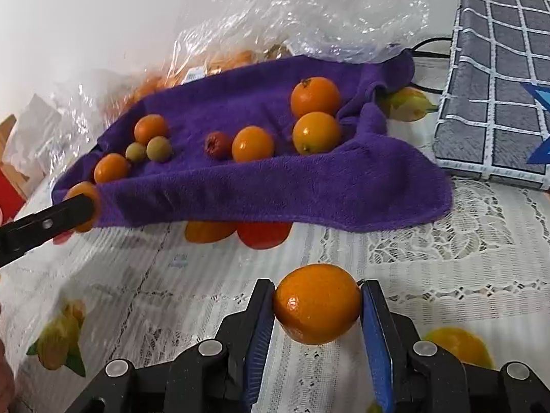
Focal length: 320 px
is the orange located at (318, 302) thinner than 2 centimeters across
No
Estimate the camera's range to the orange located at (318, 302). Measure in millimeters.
Approximately 105 millimeters.
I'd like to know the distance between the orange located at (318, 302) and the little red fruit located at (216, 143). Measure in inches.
7.3 inches or so.
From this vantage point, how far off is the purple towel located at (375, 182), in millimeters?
The purple towel located at (375, 182) sits about 161 millimeters away.
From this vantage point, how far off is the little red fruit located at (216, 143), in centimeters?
Roughly 24.7 centimeters.
